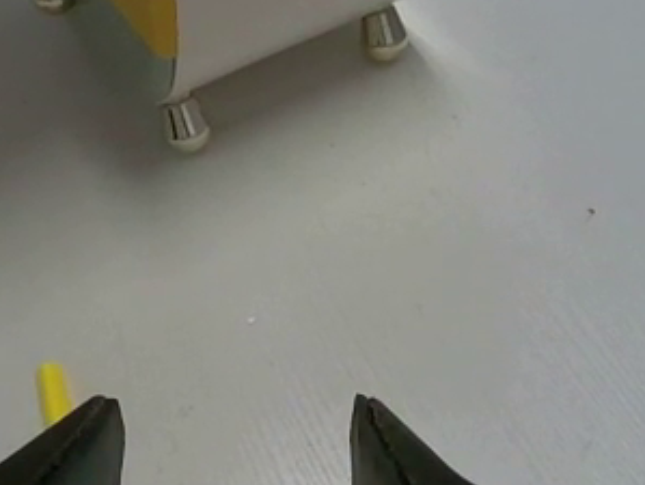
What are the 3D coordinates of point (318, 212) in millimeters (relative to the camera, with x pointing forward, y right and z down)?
(429, -3, -15)

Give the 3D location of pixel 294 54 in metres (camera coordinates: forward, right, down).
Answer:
(0.494, -0.017, -0.106)

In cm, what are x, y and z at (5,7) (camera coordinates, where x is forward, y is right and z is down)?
(51.2, -19.1, -14.1)

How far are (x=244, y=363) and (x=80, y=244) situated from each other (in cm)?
10.6

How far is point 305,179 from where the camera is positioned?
17.38 inches

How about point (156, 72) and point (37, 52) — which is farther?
point (37, 52)

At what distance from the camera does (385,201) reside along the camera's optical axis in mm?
435

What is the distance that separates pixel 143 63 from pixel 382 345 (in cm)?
16.8

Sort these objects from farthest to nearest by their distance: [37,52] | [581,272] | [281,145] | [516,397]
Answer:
[37,52], [281,145], [581,272], [516,397]

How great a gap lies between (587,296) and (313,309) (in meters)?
0.130

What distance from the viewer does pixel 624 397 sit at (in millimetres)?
375

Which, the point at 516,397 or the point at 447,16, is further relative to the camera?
the point at 447,16

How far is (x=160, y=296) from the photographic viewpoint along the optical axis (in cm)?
39.7

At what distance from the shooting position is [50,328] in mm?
384

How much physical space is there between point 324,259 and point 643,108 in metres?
0.203

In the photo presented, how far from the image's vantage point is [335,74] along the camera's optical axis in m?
0.486

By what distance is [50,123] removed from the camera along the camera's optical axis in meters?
0.457

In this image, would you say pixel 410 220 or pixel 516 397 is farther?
pixel 410 220

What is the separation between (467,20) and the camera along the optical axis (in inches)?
20.29

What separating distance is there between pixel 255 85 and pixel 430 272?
0.152 m

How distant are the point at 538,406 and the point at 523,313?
4.7 cm

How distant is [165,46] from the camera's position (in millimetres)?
350

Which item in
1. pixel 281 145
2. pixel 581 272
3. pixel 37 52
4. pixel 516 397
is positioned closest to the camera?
pixel 516 397
